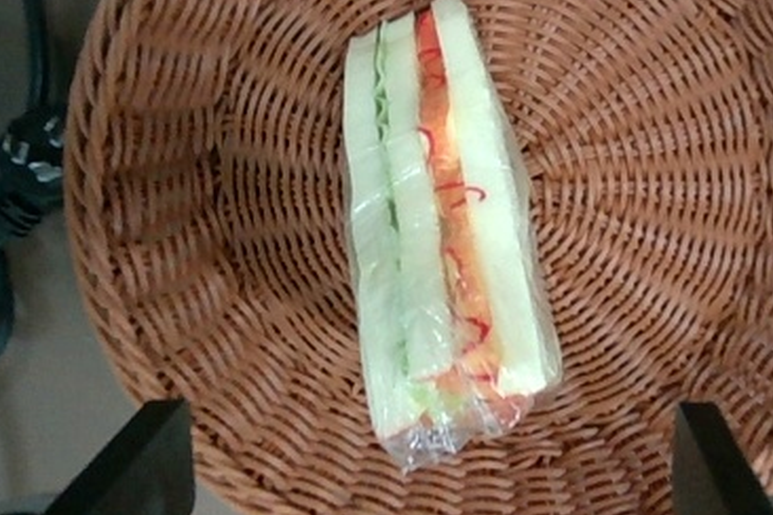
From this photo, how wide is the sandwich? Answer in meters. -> 0.054 m
